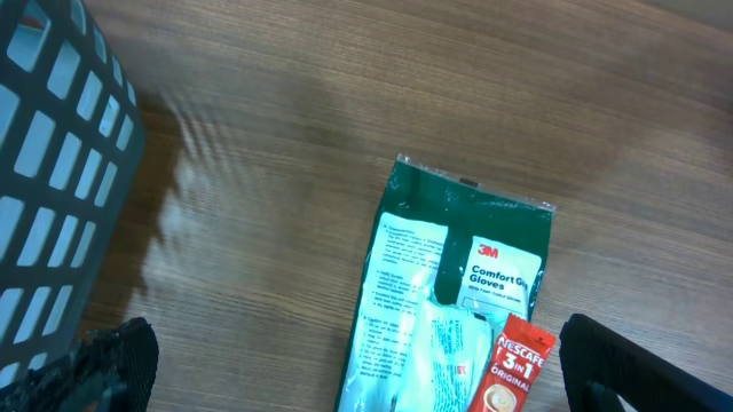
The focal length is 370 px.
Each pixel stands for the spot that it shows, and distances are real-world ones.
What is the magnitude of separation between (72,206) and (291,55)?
0.199m

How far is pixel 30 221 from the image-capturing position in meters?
0.161

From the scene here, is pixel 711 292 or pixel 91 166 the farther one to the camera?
pixel 711 292

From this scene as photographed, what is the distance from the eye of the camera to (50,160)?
164mm

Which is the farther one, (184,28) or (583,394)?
(184,28)

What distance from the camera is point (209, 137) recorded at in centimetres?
28.9

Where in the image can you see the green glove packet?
(459, 299)

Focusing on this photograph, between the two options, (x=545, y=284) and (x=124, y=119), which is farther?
(x=545, y=284)

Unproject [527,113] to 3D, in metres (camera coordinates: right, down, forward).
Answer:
(0.145, -0.084, 0.335)

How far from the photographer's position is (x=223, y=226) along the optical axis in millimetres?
276

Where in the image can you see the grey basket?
(57, 172)

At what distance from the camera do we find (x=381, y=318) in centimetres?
26.1

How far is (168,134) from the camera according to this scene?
0.937ft

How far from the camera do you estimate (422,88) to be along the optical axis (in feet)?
1.067

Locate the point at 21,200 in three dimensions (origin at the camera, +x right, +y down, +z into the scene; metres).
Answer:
(-0.143, -0.003, 0.152)

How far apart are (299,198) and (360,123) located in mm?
81

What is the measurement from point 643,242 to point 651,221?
22 mm

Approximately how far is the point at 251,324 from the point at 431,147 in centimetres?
19.8

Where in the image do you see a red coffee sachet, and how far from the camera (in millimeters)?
[511, 366], 229 millimeters

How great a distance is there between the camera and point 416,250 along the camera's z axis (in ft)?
0.910
